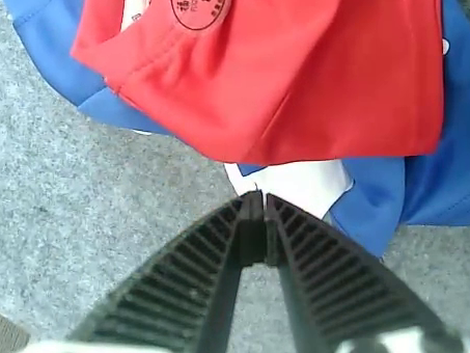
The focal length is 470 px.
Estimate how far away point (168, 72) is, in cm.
17.3
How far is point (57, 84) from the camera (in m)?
0.224
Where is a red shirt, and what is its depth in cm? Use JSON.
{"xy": [293, 30], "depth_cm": 17.1}
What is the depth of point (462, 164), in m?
0.226
